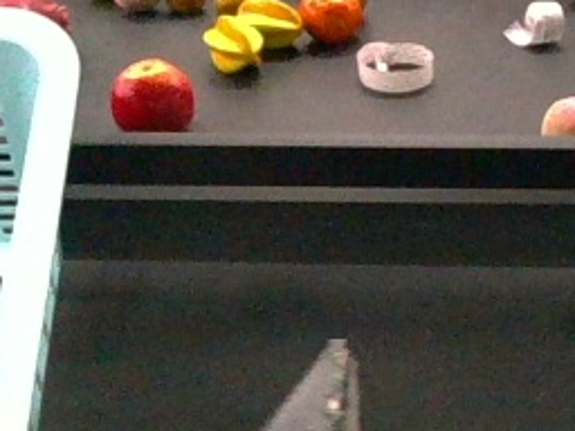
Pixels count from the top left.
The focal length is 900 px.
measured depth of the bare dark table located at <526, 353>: 70.5 cm.
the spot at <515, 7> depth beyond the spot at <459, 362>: 59.3 cm.
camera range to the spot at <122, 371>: 73.3 cm.
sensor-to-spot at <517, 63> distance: 113.7 cm.
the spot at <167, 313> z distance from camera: 78.8 cm.
